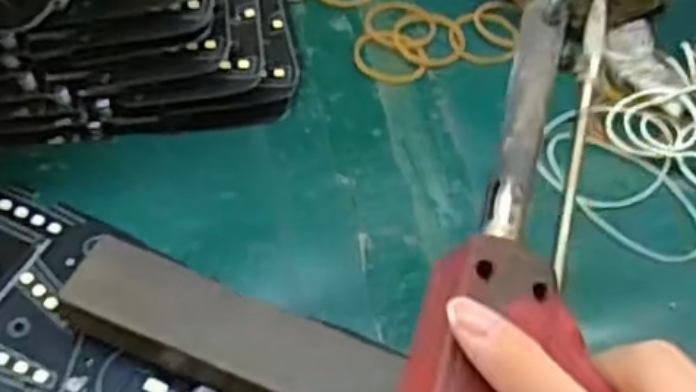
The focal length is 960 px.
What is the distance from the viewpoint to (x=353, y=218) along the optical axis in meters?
0.363

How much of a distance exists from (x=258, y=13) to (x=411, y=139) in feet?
0.275

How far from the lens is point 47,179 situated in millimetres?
361

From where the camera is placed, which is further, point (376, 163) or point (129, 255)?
point (376, 163)

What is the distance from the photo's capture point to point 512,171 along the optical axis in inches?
10.57

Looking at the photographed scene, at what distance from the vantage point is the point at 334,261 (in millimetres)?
349

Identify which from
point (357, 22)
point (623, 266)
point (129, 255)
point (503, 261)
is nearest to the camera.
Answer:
point (503, 261)

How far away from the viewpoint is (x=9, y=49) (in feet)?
1.201

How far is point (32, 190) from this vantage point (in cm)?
35.6

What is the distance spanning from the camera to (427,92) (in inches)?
16.20

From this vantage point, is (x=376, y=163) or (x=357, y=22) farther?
(x=357, y=22)

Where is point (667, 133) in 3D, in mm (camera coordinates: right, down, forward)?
(130, -26, 398)

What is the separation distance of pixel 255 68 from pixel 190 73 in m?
0.026

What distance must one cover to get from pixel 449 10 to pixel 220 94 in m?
0.123

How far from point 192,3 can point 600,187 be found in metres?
0.176

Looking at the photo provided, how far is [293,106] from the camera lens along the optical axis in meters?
0.394

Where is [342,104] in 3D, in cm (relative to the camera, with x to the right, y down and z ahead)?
(-0.2, -3.8, 40.1)

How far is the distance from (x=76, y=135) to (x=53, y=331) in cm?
9.1

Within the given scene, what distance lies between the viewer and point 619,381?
0.248 m

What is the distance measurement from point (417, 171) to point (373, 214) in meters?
0.028

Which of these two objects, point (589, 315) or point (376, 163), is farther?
point (376, 163)

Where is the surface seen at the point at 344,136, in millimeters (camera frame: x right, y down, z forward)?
(-2, -24, 389)

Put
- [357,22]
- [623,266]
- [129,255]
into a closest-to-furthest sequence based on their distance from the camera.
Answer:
[129,255]
[623,266]
[357,22]
